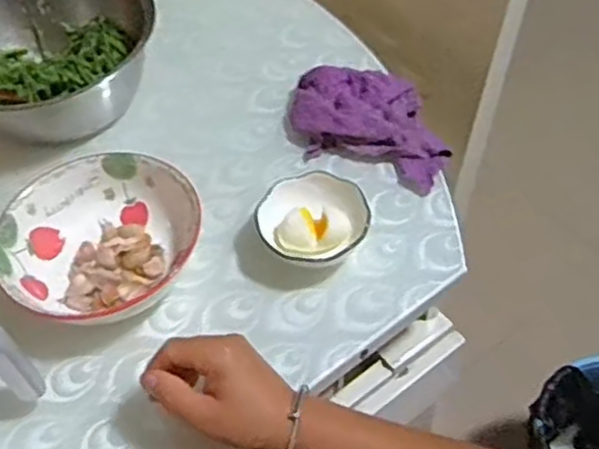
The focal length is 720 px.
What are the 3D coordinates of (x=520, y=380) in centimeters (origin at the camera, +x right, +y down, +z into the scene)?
(42.9, 30.1, 138.0)

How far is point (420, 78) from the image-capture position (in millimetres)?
1002

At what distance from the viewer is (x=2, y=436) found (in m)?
0.57

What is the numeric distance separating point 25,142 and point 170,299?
278mm

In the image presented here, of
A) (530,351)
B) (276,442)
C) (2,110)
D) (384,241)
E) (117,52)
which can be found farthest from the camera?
(530,351)

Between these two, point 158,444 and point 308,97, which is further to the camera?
point 308,97

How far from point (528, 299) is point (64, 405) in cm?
99.7

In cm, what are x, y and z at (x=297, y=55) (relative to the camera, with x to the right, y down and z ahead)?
(-0.2, -19.6, 83.3)

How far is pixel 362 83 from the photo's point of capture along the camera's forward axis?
0.76 m

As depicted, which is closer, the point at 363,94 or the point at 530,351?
the point at 363,94

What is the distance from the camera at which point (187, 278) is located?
0.66 meters

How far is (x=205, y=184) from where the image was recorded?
0.73m

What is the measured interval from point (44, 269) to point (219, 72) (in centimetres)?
32.2

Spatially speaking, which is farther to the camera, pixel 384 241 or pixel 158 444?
pixel 384 241

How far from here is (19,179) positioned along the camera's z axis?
2.499 ft

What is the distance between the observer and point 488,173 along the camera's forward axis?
133.2cm

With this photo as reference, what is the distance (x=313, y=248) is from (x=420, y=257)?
0.10 meters

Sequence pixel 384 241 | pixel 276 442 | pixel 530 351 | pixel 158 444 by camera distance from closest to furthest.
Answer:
pixel 276 442
pixel 158 444
pixel 384 241
pixel 530 351

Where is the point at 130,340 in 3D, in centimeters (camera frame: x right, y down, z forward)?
(-14.7, 10.1, 62.7)

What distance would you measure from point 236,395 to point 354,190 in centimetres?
23.5

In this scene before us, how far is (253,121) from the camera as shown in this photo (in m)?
0.79

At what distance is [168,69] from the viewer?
85.5cm

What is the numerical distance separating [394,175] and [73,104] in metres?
0.35
